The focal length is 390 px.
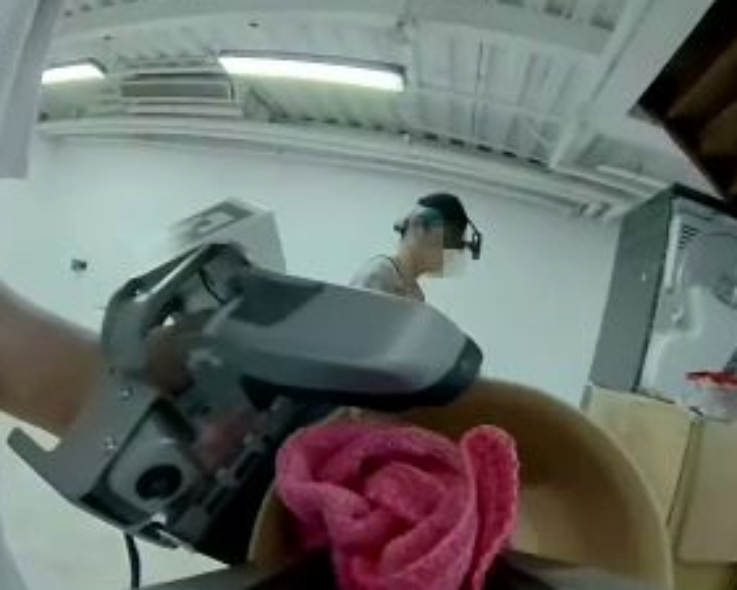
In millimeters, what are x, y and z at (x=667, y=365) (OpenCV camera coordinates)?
(1060, 222, 1165)

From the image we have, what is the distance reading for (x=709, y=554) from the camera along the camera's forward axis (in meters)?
0.459

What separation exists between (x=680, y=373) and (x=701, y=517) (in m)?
0.856

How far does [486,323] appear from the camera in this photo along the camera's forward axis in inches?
130.40

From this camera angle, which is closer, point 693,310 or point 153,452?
point 153,452

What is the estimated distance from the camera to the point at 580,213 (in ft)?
10.524

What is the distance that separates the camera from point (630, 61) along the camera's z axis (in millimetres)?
1513

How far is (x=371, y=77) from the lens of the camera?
94.23 inches

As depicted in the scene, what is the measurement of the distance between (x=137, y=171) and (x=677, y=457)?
489.9cm

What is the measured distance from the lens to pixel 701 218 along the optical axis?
121.6 cm

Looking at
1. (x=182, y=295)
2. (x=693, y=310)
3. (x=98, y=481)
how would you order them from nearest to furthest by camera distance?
(x=98, y=481) < (x=182, y=295) < (x=693, y=310)

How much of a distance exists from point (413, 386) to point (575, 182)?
11.032 ft

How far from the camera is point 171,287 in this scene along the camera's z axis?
6.13 inches

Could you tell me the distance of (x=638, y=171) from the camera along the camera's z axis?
247.7 cm

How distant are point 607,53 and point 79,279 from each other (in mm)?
4993

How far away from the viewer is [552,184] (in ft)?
9.712

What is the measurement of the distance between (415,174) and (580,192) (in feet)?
4.663

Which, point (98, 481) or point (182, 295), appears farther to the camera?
point (182, 295)

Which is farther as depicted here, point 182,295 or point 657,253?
point 657,253

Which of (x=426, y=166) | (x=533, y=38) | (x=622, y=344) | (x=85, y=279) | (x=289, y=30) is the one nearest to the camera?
(x=622, y=344)

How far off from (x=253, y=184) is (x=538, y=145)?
256.8 centimetres

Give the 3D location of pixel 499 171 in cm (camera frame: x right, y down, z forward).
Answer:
(103.8, -102.0, 308.9)

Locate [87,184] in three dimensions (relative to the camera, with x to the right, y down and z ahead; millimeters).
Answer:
(-3217, -1344, 4141)
